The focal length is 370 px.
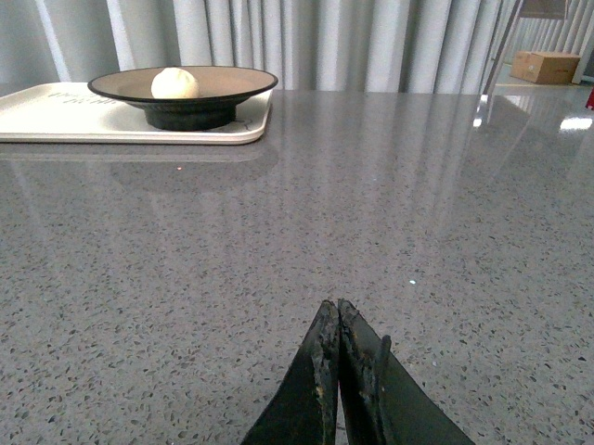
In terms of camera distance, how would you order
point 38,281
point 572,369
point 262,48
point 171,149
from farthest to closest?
point 262,48 → point 171,149 → point 38,281 → point 572,369

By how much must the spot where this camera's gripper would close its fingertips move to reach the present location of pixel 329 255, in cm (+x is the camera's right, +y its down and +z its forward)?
(1.2, -0.5, 13.0)

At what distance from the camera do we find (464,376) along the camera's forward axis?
0.506 feet

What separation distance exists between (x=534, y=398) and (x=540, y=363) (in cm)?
2.0

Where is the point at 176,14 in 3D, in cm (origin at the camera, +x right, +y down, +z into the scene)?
(-20.2, -35.7, 61.5)

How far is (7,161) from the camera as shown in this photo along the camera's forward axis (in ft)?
1.16

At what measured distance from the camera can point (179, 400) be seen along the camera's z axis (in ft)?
0.47

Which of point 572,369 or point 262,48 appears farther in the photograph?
point 262,48

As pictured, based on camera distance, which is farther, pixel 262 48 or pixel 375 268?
pixel 262 48

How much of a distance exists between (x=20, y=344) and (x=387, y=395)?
173 mm

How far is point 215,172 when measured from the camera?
1.116 ft

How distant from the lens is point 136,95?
0.44 metres

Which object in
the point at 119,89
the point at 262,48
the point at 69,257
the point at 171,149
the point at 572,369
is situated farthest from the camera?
the point at 262,48

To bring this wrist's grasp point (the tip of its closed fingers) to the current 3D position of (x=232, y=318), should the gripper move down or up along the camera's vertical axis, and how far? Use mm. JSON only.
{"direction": "down", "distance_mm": 22}

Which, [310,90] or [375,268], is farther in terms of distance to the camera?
[310,90]

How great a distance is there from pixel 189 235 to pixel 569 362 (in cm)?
21.6

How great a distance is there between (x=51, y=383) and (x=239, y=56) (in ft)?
1.97

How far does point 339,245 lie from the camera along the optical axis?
24.0 cm

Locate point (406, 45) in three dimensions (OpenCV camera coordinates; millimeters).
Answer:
(193, -322, 651)

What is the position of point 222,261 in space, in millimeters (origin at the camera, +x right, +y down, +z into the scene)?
(-45, 21, 222)

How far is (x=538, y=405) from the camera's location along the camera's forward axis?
144 millimetres

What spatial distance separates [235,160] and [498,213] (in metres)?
0.24

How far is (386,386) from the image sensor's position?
0.222 feet

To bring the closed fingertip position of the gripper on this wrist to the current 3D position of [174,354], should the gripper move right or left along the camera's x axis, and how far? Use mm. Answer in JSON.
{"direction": "left", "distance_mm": 61}

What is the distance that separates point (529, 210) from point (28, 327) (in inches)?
13.22

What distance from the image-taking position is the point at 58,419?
135mm

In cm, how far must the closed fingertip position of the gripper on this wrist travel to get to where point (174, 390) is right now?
8.4
